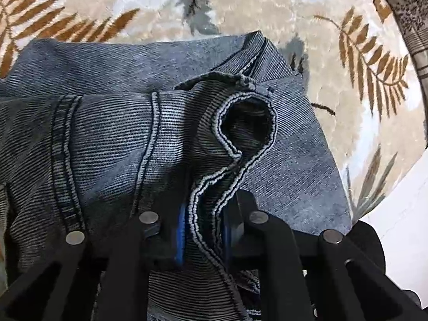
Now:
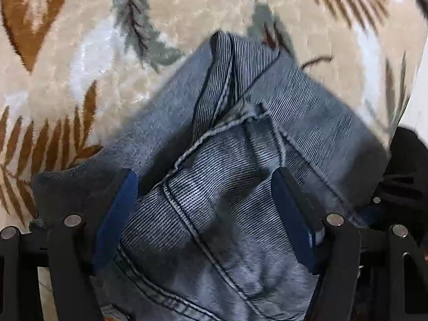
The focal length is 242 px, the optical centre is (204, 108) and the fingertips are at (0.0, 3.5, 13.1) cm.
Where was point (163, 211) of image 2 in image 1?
[139, 107]
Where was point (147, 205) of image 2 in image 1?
[127, 95]
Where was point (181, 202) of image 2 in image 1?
[163, 111]
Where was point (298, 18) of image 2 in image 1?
[322, 67]
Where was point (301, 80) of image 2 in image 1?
[305, 104]
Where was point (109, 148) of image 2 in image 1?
[123, 48]
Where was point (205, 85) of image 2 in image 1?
[226, 61]
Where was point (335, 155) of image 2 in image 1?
[305, 187]
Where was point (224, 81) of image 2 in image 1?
[243, 66]
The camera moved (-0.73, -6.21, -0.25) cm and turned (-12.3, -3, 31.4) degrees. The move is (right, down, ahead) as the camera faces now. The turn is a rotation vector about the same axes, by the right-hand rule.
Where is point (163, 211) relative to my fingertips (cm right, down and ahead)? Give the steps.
Match in image 1: (139, 107)
Lens distortion: small
Without the rotation = (139, 107) rotated by (12.3, 3, -31.4) degrees = (146, 88)
Disparity in y = 88 - 211 = -123 px
Pixels from centre = 88 - 108 = -20 px
Depth = (focal length × move down - pixels from centre × move ahead) / disparity = (242 × (-6.21) - (-20) × (-0.25)) / (-123) = (-1502.82 - 5) / (-123) = -1507.82 / (-123) = 12.3 cm
Right of the camera ≈ -2.2 cm
Down from the camera ≈ 5.6 cm
From the fingertips = (right, down, depth) - fingertips = (-2.2, 5.6, 12.3) - (0.0, 3.5, 13.1) = (-2.2, 2.1, -0.8) cm
Between the fingers? no
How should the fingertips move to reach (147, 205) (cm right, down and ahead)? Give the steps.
Match in image 1: (127, 95)
Lens distortion: noticeable, but triangulation still works here
Without the rotation = (127, 95) rotated by (12.3, 3, -31.4) degrees = (130, 84)
Disparity in y = 84 - 205 = -121 px
Pixels from centre = 84 - 108 = -24 px
Depth = (focal length × move down - pixels from centre × move ahead) / disparity = (242 × (-6.21) - (-24) × (-0.25)) / (-121) = (-1502.82 - 6) / (-121) = -1508.82 / (-121) = 12.5 cm
Right of the camera ≈ -3.2 cm
Down from the camera ≈ 5.4 cm
From the fingertips = (right, down, depth) - fingertips = (-3.2, 5.4, 12.5) - (0.0, 3.5, 13.1) = (-3.2, 1.9, -0.6) cm
Between the fingers? maybe
